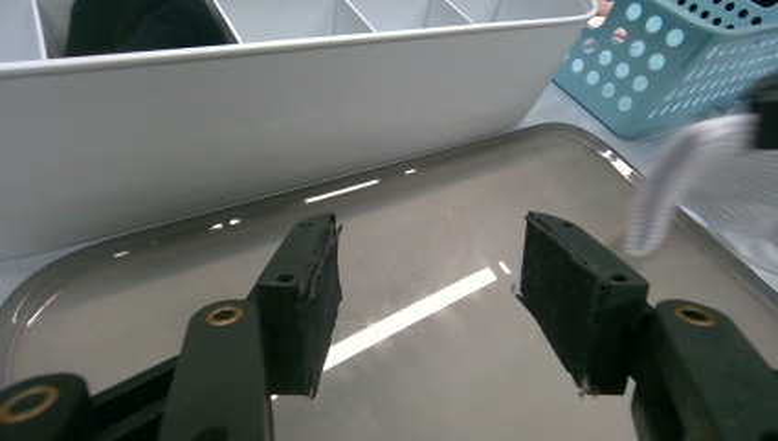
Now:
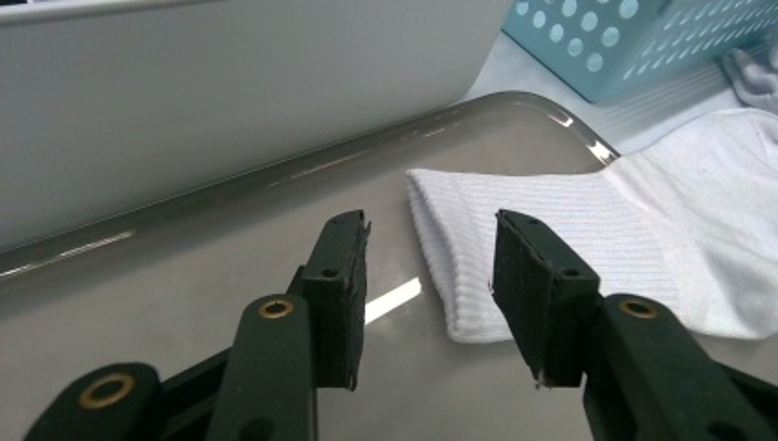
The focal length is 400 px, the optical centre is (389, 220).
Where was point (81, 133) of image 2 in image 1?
[271, 129]
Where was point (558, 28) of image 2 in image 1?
[594, 74]
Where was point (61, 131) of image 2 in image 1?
[260, 127]
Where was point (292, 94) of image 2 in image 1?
[405, 112]
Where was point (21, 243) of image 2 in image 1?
[197, 212]
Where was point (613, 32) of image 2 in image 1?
[643, 79]
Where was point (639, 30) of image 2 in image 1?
[665, 79]
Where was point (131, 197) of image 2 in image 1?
[276, 183]
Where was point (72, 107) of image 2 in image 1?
[274, 110]
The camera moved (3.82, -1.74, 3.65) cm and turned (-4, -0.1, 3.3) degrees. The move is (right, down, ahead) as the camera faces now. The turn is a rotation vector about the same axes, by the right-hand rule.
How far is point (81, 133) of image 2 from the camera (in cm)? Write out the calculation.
In image 1: (271, 129)
Lens distortion: small
Without the rotation = (271, 129) rotated by (4, 0.1, -3.3) degrees = (264, 106)
Disparity in x = 264 - 81 = 183 px
Pixels from centre = 264 - 389 = -125 px
Depth = (focal length * move right - pixels from centre * move ahead) / disparity = (400 * 3.82 - (-125) * 3.65) / 183 = (1528 - (-456.25)) / 183 = 1984.25 / 183 = 10.8 cm
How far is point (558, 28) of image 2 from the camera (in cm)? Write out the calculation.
In image 1: (594, 74)
Lens distortion: small
Without the rotation = (594, 74) rotated by (4, 0.1, -3.3) degrees = (591, 29)
Disparity in x = 591 - 558 = 33 px
Pixels from centre = 591 - 389 = 202 px
Depth = (focal length * move right - pixels from centre * move ahead) / disparity = (400 * 3.82 - 202 * 3.65) / 33 = (1528 - 737.3) / 33 = 790.7 / 33 = 24.0 cm
